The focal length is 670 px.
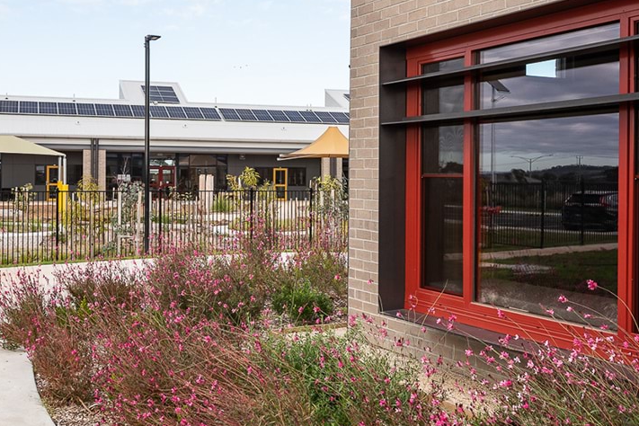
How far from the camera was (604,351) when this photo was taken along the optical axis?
3.92 m

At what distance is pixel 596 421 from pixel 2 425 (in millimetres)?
4047

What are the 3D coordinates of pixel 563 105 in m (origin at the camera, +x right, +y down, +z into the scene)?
(1.71, -0.76, 4.81)

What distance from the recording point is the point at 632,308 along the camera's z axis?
456cm

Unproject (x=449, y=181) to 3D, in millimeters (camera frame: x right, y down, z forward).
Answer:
(1131, -276, 5948)

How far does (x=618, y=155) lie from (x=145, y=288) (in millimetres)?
5156

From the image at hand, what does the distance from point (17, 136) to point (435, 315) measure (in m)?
36.4

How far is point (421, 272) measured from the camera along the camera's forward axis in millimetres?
6306

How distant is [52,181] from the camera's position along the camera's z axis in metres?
38.6

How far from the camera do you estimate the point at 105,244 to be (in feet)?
57.9

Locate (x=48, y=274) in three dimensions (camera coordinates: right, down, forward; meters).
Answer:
(-4.85, 1.10, 11.80)

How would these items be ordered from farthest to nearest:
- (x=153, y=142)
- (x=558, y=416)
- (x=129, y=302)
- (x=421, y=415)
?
(x=153, y=142), (x=129, y=302), (x=421, y=415), (x=558, y=416)

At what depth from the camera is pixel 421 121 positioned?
600cm

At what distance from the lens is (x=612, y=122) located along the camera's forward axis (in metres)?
4.66

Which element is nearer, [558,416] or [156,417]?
[558,416]

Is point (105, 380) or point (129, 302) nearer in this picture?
point (105, 380)

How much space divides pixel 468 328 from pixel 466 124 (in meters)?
1.67

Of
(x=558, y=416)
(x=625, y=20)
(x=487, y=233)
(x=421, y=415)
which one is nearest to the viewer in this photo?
(x=558, y=416)

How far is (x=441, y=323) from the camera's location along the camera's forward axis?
221 inches

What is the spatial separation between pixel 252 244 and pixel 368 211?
363 cm

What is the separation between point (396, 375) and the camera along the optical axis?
159 inches

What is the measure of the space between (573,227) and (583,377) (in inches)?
75.2

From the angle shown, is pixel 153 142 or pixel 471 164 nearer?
pixel 471 164
